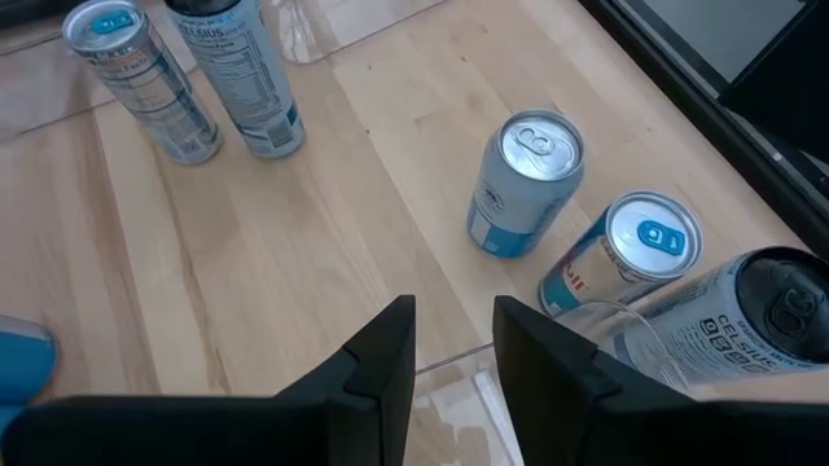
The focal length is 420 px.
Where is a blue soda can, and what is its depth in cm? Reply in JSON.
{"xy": [531, 175], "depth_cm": 25.1}
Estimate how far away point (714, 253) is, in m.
0.363
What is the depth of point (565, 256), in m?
0.285
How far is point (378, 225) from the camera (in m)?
0.370
